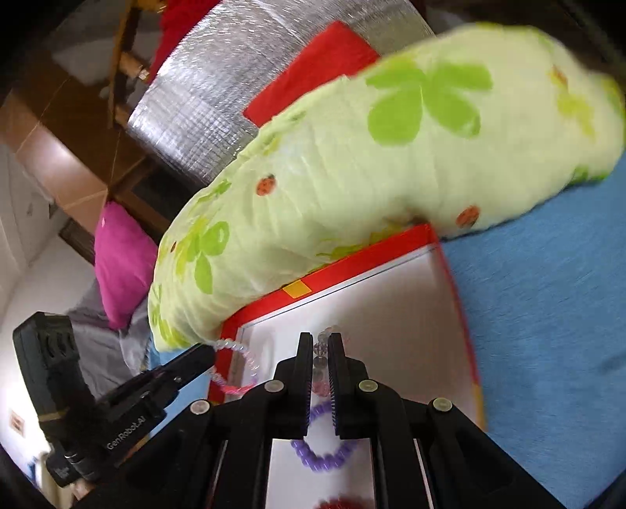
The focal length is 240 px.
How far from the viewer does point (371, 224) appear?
0.15 metres

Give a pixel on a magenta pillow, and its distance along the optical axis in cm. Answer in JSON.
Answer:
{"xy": [121, 262], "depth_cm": 58.1}

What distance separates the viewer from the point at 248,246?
0.17 meters

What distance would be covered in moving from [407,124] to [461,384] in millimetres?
155

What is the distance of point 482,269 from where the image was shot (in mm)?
142

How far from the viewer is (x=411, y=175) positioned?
0.395 ft

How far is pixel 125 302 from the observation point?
23.87 inches

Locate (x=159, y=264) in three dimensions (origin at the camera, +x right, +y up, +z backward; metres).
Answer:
(-0.291, 0.022, -0.377)

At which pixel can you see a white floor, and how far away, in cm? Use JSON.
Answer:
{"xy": [391, 313], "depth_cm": 17.1}

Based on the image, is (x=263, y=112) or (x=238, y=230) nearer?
(x=238, y=230)

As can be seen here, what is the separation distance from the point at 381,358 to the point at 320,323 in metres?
0.07

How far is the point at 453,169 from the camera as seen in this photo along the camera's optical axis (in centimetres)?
11.2

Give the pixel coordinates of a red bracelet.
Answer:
(340, 502)

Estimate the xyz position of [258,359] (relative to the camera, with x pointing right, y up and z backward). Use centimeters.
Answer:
(-6.4, -9.1, -24.6)

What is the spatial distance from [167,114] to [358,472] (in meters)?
0.98

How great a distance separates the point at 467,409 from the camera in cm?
10.1

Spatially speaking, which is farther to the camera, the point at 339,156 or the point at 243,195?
the point at 243,195

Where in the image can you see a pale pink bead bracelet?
[321,352]

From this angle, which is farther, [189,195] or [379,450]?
[189,195]

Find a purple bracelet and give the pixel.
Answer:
(318, 446)

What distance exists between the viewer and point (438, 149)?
0.11 meters

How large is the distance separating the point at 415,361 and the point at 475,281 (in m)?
0.07
